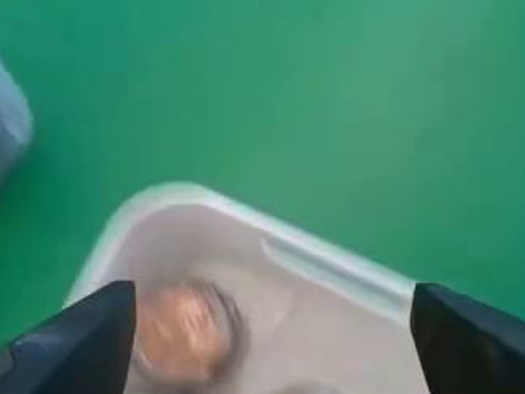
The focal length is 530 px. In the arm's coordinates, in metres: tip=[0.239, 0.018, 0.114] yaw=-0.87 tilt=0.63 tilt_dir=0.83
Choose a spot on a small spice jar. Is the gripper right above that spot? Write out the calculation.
Small spice jar: at (185, 340)
Where the gripper would land: (262, 338)
Error right in the picture ≈ -0.029 m
Error up in the picture ≈ -0.003 m
Picture right, in the arm's axes = (cos(yaw), sin(yaw)) = (cos(-0.87), sin(-0.87)) = (0.645, -0.764)
Picture up, in the arm's axes = (-sin(yaw), cos(yaw)) = (0.764, 0.645)
Move = error right · picture right + error up · picture up = -0.029 · (0.645, -0.764) + (-0.003) · (0.764, 0.645) = (-0.021, 0.020) m
Goal = tip + move = (0.239, 0.018) + (-0.021, 0.020) = (0.218, 0.038) m
Length of the move = √((-0.021)² + 0.020²) = 0.029 m
Lined up (within 0.02 m)? 0.029 ≥ 0.02, so no
